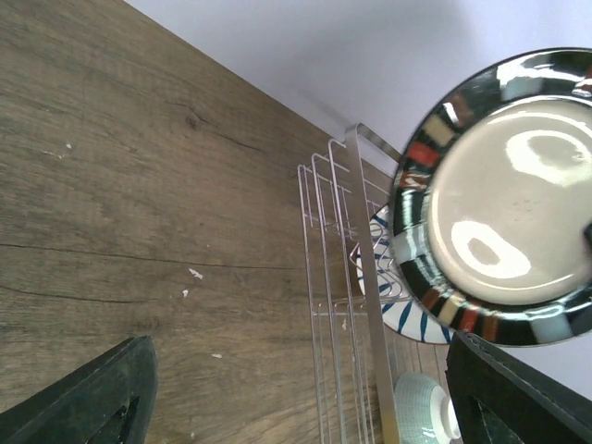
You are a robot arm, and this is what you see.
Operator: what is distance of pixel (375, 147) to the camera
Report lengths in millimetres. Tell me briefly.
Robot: Maybe 627 mm.
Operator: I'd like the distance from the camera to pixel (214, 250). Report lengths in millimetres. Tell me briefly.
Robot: About 328 mm from the camera.
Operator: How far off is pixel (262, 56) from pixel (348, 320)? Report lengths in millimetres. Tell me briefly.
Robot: Approximately 337 mm.
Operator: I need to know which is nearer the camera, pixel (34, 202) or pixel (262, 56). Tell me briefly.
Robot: It's pixel (34, 202).
